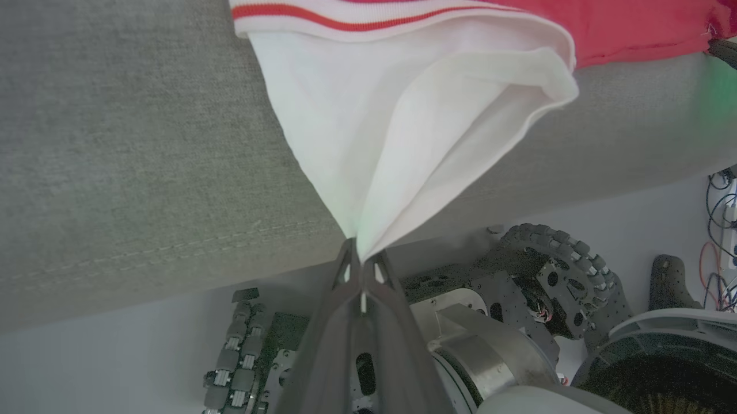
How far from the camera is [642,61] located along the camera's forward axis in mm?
181

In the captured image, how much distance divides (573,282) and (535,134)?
1.290 feet

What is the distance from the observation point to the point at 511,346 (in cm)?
31.0

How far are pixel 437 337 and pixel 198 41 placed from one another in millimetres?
381

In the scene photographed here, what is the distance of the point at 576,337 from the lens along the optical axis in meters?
0.469

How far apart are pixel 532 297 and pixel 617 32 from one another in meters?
0.420

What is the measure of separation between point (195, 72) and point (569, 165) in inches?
9.95

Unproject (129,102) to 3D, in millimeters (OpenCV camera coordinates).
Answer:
(-93, -37, 108)

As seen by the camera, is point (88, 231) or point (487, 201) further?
point (487, 201)

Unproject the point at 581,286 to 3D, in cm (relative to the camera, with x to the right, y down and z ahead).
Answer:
(35.3, 14.6, 45.2)

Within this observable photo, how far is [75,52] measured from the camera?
10.0cm

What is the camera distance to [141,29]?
0.105m

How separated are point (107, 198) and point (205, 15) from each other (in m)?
0.086

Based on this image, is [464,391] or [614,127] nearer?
[614,127]

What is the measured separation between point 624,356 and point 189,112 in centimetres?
34.5

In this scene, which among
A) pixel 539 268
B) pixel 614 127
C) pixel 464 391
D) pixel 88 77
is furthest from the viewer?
pixel 539 268

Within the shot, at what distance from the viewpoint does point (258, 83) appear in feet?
0.391

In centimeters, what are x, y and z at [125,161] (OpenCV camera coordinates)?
(-9.9, -1.5, 11.2)

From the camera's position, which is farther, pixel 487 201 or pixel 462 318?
pixel 462 318

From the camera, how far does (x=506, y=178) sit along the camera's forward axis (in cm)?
20.6

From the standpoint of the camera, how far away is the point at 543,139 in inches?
7.61

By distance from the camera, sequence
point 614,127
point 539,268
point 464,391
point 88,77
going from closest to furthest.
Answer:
point 88,77
point 614,127
point 464,391
point 539,268

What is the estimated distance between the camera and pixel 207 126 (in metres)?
0.118
